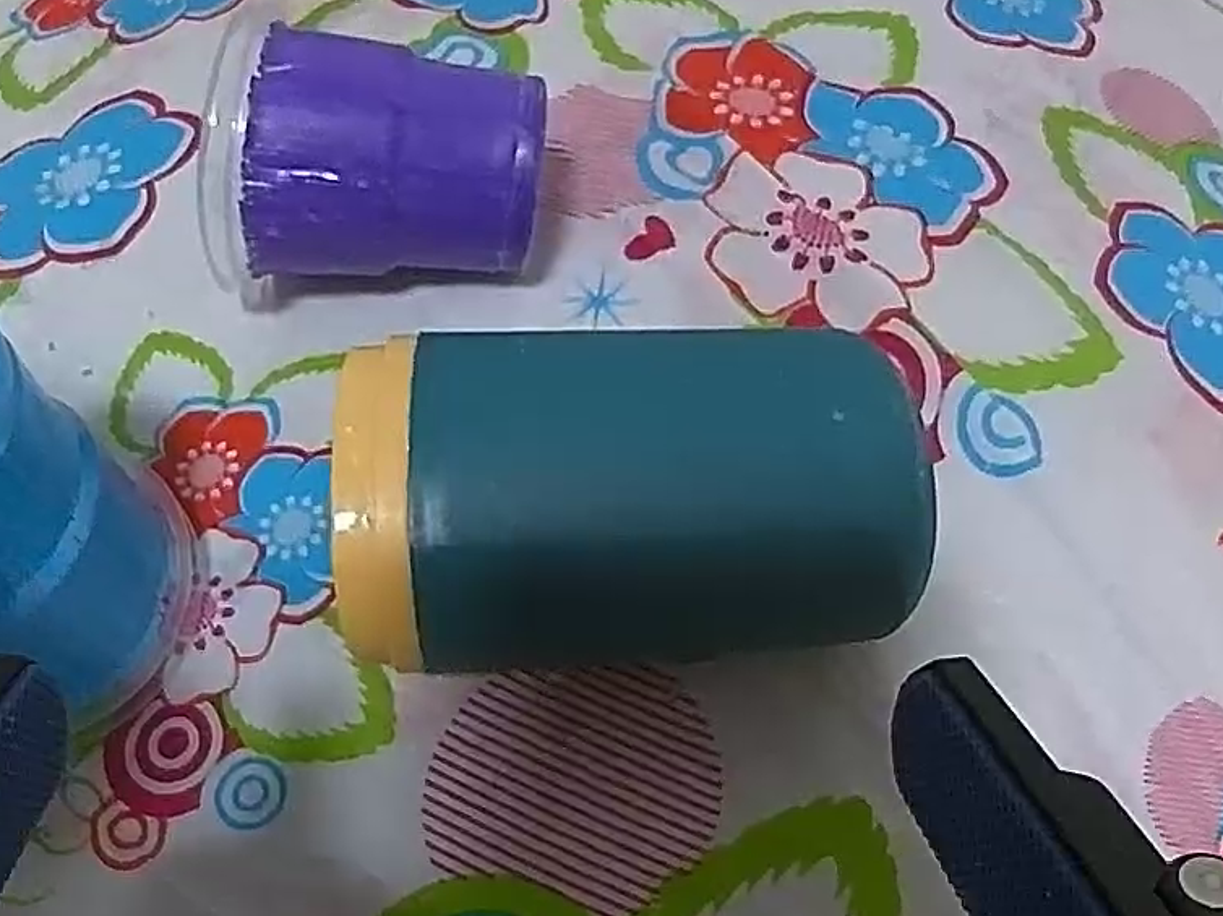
To reach the purple cup from the image centre, should the gripper move away from or towards the image's left edge?
Options: away from | towards
towards

Which direction, left or right, would you tug the purple cup to get it farther from the middle of the image?
Options: right | left
left

